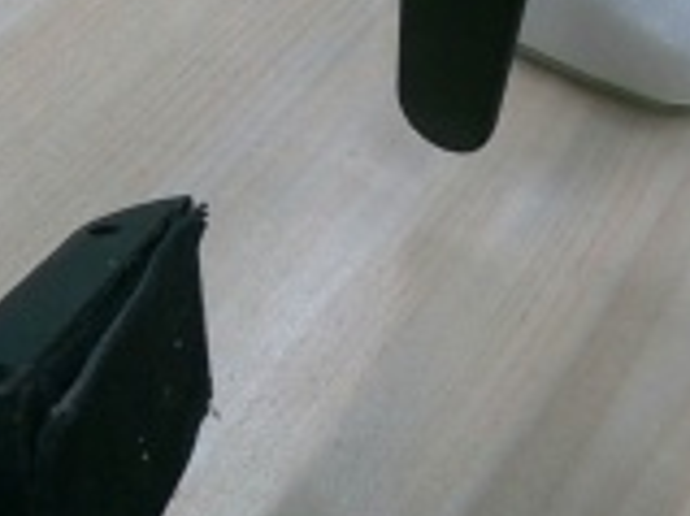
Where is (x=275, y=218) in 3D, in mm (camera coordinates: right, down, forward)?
(-11, -7, 156)

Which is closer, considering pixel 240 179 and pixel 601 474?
pixel 601 474

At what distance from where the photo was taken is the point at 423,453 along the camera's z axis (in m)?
0.135

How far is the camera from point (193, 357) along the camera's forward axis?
0.097 m

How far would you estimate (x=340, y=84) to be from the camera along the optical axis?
6.63 inches

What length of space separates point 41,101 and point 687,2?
0.111 meters

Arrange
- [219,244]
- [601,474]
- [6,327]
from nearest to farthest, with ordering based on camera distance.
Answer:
1. [6,327]
2. [601,474]
3. [219,244]

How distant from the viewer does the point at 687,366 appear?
13.8cm

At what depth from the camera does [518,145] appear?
16.0 centimetres

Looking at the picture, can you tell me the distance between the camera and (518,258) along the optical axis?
149 mm

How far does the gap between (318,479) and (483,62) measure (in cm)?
6.1

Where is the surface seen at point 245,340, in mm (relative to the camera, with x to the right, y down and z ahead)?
(-14, 12, 146)

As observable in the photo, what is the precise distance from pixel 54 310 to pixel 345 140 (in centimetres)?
9.2

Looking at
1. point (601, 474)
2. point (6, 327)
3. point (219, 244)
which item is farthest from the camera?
point (219, 244)

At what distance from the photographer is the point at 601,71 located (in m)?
0.160

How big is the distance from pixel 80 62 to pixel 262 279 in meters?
0.057

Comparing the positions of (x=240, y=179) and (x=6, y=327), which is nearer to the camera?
(x=6, y=327)

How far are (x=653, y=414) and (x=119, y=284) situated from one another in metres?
0.085

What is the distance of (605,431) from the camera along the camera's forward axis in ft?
0.441

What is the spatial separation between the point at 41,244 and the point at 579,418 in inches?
3.45

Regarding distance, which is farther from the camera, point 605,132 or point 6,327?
point 605,132

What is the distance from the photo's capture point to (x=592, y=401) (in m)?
0.137

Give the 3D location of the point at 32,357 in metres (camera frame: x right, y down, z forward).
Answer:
(-0.022, 0.007, 0.070)
